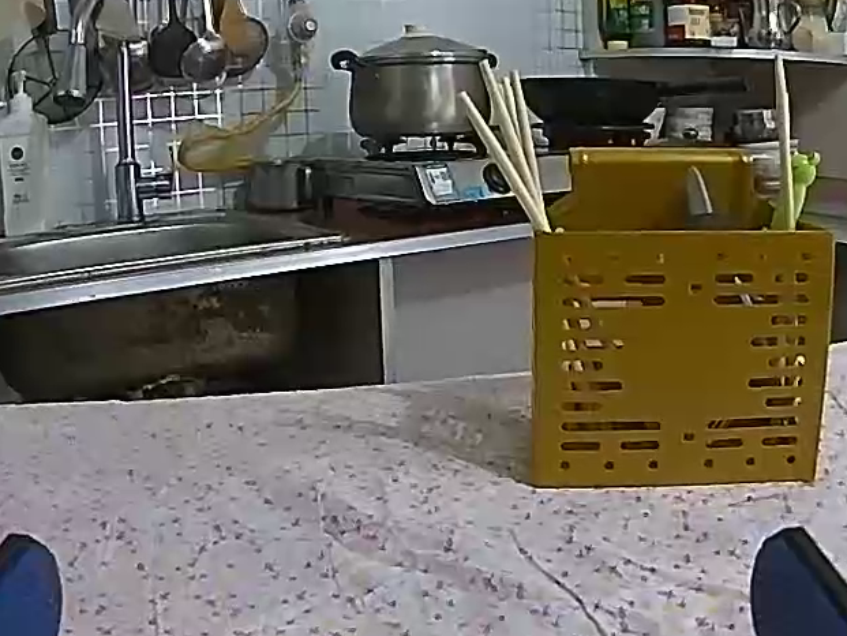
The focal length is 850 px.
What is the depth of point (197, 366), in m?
1.111
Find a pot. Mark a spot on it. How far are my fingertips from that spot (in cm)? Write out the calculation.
Where the fingertips would meet: pixel (398, 527), depth: about 13.1 cm
Pot: pixel (404, 86), depth: about 136.0 cm
Forward = object depth - fingertip depth = 136.0 - 13.1 = 122.9 cm
Right of the fingertips: about 0.8 cm
Down from the fingertips: about -39.7 cm
Total distance = sqrt(forward^2 + right^2 + down^2) = sqrt(122.9^2 + 0.8^2 + (-39.7)^2) = 129.2 cm
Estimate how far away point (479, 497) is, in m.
0.407
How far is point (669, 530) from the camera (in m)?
0.358
